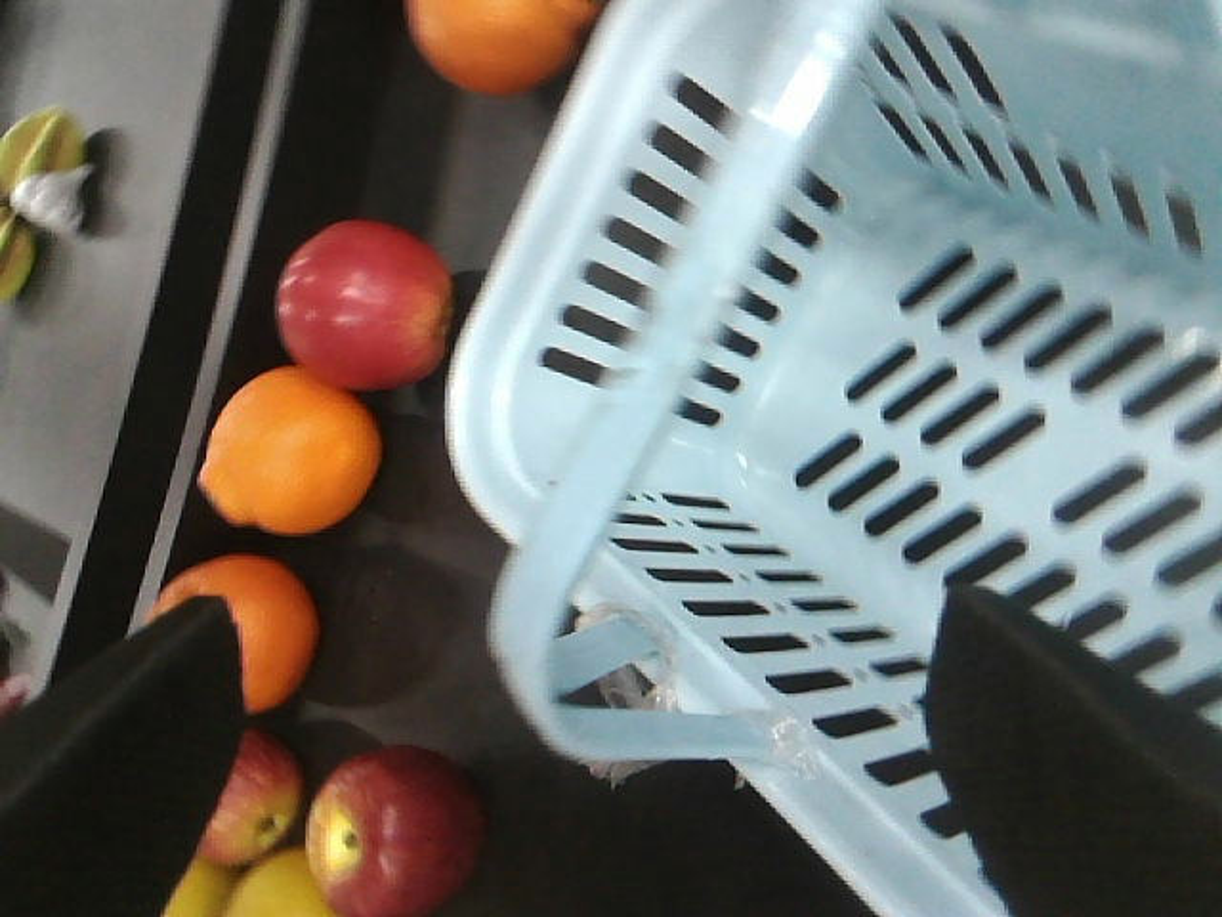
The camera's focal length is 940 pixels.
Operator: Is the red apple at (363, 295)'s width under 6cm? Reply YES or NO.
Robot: NO.
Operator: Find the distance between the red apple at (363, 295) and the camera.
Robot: It's about 48.0cm away.
